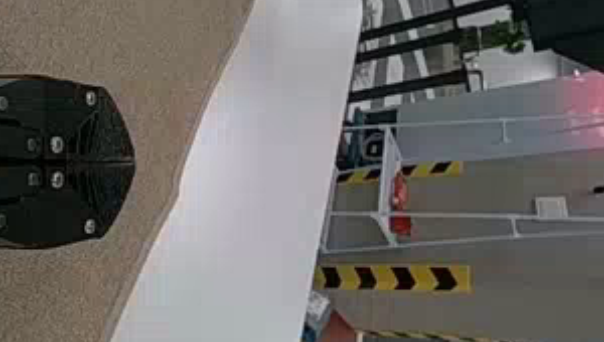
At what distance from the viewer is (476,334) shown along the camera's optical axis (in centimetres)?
252.6

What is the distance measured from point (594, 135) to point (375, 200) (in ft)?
3.623

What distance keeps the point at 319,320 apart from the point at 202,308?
6.148 feet

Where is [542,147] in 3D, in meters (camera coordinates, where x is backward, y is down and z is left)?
(-2.263, -0.120, -1.214)

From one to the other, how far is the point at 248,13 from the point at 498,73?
9235mm

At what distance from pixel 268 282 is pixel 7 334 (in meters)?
0.254

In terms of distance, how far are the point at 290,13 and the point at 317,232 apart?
0.924 ft

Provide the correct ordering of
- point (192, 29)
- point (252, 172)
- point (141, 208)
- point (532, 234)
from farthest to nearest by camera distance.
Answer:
point (532, 234)
point (252, 172)
point (192, 29)
point (141, 208)

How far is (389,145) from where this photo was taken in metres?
2.264

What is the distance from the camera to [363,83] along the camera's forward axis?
11.944ft

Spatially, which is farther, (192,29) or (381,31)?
(381,31)

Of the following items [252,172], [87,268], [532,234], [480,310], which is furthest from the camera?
[480,310]

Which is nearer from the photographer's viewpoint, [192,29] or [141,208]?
[141,208]

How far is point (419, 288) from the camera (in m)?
2.147

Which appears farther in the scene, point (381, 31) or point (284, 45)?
point (381, 31)

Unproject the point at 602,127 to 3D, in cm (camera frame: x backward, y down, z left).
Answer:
(-215.5, -21.1, -144.4)

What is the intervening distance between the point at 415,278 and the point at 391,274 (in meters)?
0.118

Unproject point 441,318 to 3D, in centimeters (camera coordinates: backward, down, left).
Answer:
(-242.8, 80.2, -75.5)

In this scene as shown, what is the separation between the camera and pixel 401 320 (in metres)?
2.566

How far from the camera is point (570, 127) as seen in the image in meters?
2.188

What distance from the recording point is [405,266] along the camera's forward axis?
7.145 ft

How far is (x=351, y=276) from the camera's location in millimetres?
2294

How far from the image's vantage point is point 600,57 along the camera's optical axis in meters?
1.911
